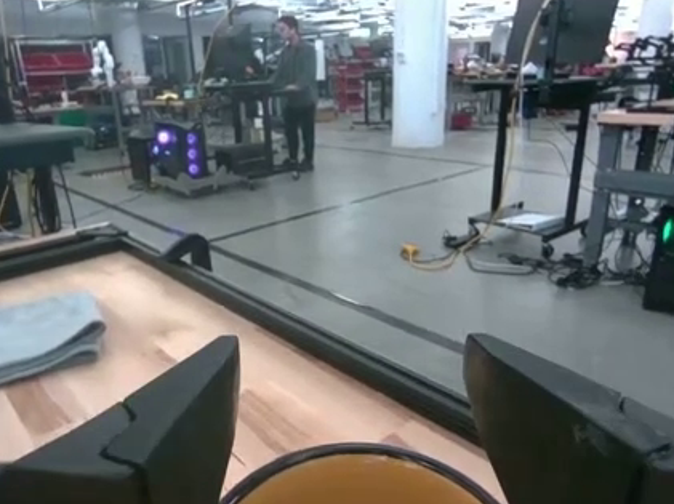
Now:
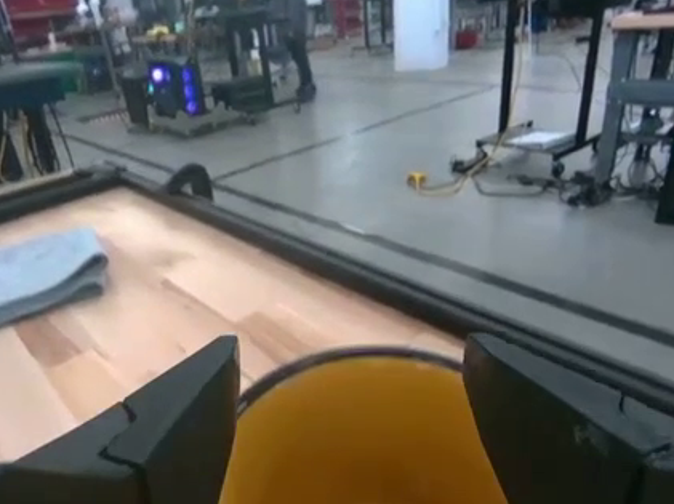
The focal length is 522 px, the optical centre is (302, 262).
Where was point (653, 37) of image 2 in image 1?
[637, 132]
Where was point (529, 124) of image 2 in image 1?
[519, 204]
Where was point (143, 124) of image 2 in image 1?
[144, 181]
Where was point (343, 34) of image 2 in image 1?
[344, 108]
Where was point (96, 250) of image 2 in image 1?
[95, 317]
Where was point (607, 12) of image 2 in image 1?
[593, 105]
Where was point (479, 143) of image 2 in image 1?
[471, 220]
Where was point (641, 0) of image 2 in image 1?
[624, 99]
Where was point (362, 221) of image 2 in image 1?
[355, 291]
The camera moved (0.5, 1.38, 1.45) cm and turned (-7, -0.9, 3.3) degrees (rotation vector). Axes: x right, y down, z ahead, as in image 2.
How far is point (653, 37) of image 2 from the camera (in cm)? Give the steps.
Match in image 1: (637, 132)
Lens distortion: small
Without the rotation = (637, 132) rotated by (7, 0.9, -3.3) degrees = (653, 39)
Parallax in y = 39 − 37 = 2 px, too small to triangulate
Depth ≈ 236.8 cm
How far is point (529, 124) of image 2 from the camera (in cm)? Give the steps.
Match in image 1: (519, 204)
Lens distortion: small
Without the rotation = (519, 204) rotated by (7, 0.9, -3.3) degrees = (528, 124)
Parallax in x = 528 − 529 = -1 px, too small to triangulate
Depth ≈ 345.4 cm
